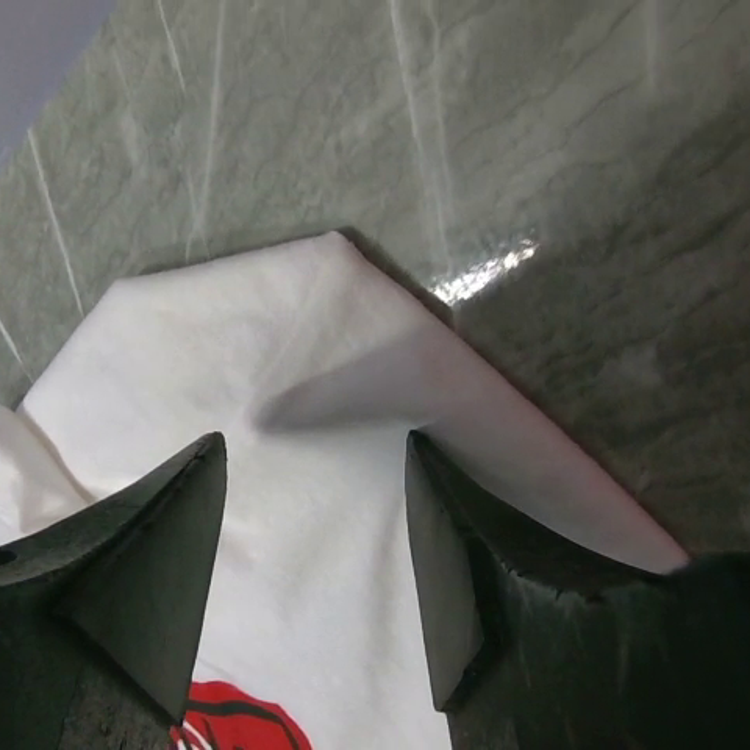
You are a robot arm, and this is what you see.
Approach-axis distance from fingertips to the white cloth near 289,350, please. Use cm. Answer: 2.4
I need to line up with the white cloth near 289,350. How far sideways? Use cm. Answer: left by 0.7
